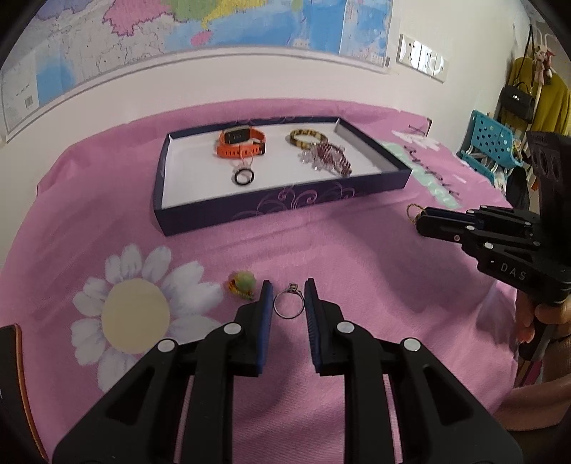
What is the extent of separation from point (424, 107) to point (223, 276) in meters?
0.734

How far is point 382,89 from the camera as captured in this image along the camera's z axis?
0.437 meters

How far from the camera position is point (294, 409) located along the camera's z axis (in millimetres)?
97

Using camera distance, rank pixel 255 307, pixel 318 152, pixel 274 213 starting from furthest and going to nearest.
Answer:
pixel 318 152, pixel 274 213, pixel 255 307

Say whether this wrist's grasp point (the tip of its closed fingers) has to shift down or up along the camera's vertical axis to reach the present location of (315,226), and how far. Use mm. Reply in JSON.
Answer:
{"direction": "up", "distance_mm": 38}

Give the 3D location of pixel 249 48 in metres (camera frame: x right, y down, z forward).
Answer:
(-0.066, -0.328, 0.290)

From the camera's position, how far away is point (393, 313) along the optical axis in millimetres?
146

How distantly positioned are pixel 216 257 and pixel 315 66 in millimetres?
418

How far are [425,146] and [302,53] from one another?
34.6 centimetres

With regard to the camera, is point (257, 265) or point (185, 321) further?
point (257, 265)

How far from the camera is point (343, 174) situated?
266 millimetres

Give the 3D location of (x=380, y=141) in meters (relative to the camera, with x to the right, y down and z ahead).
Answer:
(0.177, -0.167, 0.362)

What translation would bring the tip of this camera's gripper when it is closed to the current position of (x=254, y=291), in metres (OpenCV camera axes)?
(-0.023, 0.009, 0.021)

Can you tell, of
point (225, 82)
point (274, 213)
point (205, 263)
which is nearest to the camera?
point (205, 263)

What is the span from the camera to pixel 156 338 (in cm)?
11.6

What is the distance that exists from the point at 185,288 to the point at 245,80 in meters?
0.374

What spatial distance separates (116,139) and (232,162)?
251 millimetres

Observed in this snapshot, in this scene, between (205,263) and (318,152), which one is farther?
(318,152)

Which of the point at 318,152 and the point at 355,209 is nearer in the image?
the point at 355,209

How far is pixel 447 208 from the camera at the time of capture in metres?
0.250

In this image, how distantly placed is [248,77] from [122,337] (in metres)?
0.427

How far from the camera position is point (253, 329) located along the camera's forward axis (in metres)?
0.080

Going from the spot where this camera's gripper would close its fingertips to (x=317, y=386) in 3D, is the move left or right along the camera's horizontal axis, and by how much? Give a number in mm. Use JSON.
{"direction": "right", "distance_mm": 19}

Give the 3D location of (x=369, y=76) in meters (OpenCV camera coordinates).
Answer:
(0.196, -0.366, 0.402)

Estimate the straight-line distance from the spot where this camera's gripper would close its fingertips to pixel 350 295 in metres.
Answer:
0.057

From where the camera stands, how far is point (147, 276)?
147 millimetres

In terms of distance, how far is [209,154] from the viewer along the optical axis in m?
0.276
